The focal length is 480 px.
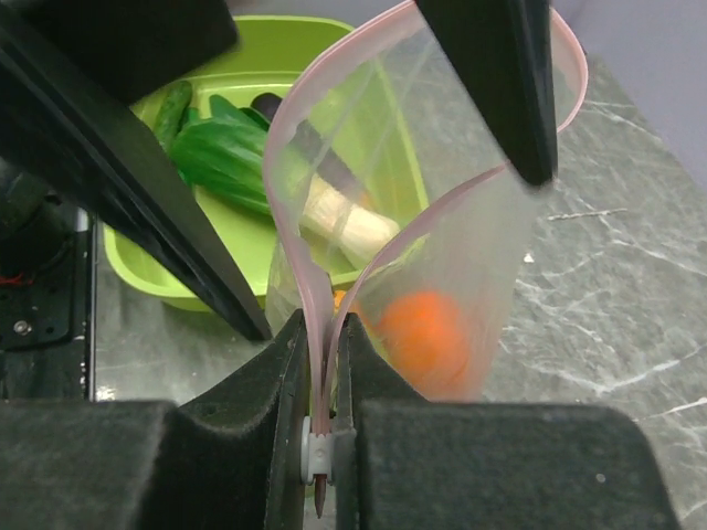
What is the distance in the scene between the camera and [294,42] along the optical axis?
0.574 metres

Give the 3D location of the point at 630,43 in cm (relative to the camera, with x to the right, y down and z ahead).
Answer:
(39.0, -31.2, 67.4)

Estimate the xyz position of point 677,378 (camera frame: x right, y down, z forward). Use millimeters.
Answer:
(313, 109, 465)

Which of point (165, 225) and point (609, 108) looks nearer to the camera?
point (165, 225)

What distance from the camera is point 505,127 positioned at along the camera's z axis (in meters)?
0.124

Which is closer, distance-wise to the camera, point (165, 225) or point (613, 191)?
point (165, 225)

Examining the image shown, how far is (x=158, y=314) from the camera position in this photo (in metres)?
0.436

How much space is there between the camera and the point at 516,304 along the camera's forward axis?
485mm

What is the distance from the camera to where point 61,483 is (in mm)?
30

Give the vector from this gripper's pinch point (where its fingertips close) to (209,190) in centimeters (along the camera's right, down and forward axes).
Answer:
(-13.8, -9.4, 33.4)

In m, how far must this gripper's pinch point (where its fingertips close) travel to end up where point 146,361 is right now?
0.321

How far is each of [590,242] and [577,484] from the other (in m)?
0.567

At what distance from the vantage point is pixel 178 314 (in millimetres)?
438

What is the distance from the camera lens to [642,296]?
50.9 cm

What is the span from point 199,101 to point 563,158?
45.6cm

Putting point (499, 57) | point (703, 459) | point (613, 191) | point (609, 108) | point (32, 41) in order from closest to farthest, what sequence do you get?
point (32, 41) < point (499, 57) < point (703, 459) < point (613, 191) < point (609, 108)

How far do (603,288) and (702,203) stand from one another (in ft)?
0.686

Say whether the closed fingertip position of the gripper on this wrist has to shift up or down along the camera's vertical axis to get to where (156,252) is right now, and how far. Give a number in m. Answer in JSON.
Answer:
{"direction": "up", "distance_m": 0.021}

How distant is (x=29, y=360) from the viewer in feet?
1.302

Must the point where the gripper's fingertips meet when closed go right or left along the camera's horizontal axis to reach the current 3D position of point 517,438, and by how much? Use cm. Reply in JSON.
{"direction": "right", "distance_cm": 1.9}

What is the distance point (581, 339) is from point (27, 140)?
49.1 centimetres

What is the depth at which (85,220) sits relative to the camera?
0.468m

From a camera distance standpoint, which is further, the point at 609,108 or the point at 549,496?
the point at 609,108

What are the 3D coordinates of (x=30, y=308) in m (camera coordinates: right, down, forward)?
(-0.284, 0.038, 0.413)

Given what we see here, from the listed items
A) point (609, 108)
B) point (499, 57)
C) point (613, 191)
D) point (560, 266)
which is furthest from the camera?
point (609, 108)

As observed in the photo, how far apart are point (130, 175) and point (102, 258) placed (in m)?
0.414

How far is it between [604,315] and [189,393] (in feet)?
1.343
